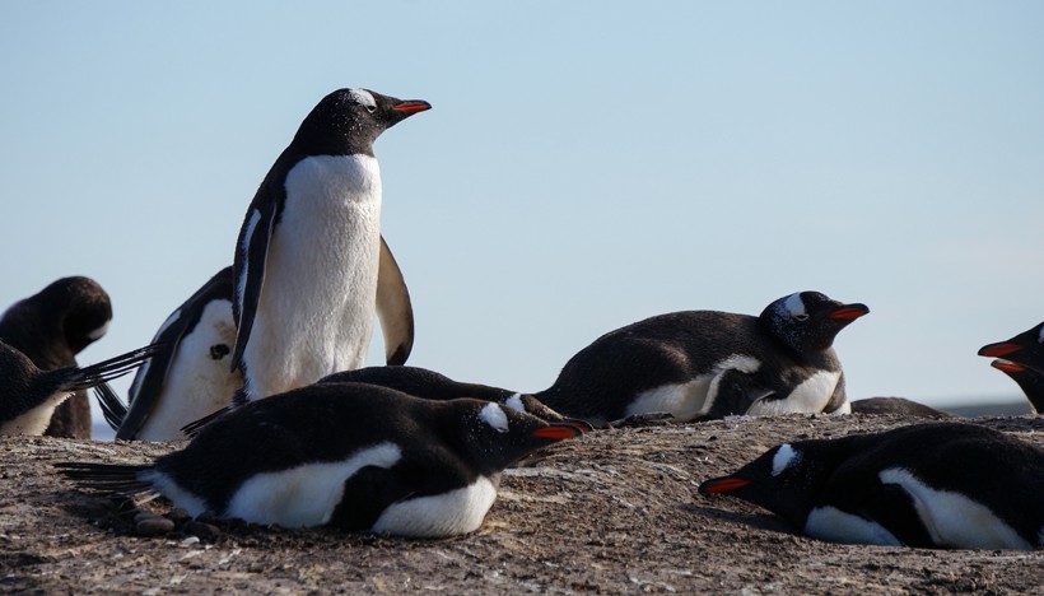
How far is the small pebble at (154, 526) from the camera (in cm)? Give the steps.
Edges: (134, 525), (175, 525)
Real size ≈ 10.4 cm
Size in the image = 175 - 134 = 41 px
Focal length ≈ 3060 px
Distance from the camera = focal length × real size / size in the image = 3060 × 10.4 / 41 = 776.2 cm
